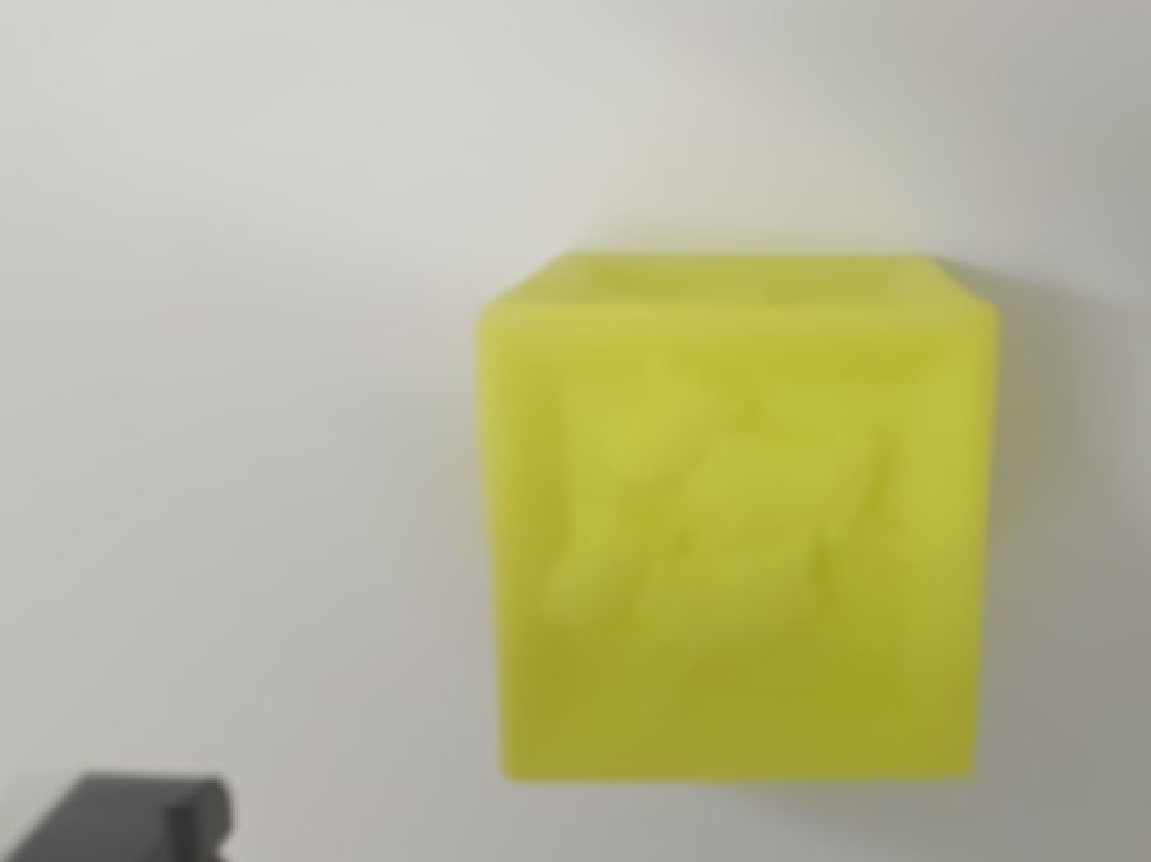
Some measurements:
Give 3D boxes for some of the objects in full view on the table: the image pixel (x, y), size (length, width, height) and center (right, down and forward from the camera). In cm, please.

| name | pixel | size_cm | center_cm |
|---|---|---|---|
| yellow cube block | [737, 507] | [5.6, 5.4, 5.3] | [2.2, 0.7, 16.6] |

